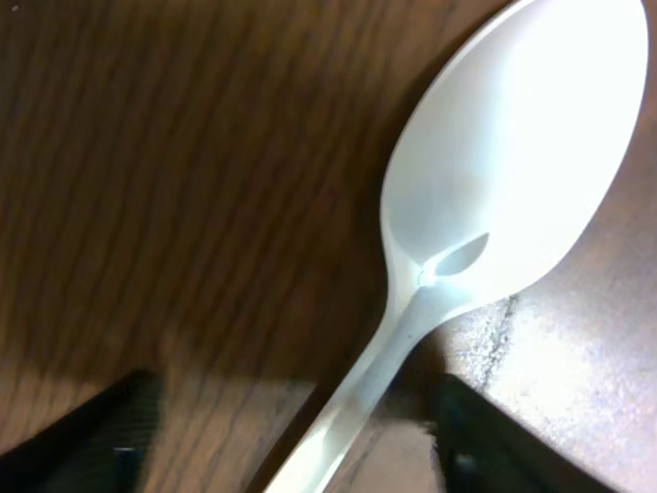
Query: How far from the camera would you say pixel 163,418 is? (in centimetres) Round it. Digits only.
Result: 10
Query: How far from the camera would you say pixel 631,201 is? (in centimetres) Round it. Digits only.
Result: 9
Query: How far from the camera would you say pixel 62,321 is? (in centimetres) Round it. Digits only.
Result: 9
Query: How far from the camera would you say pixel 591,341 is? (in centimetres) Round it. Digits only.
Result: 9
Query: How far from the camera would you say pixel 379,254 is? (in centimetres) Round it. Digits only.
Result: 9
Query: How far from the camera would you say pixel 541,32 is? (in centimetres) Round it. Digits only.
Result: 7
